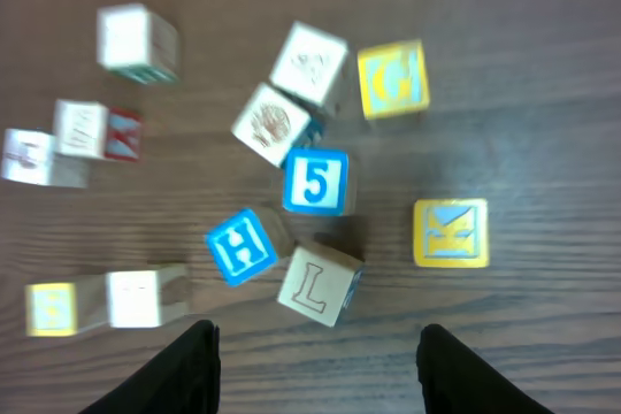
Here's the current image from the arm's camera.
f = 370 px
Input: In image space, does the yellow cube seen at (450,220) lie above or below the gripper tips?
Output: Above
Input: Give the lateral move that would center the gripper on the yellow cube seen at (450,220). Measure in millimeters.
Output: Right: 52 mm
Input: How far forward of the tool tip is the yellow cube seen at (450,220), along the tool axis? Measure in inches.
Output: 2.8 in
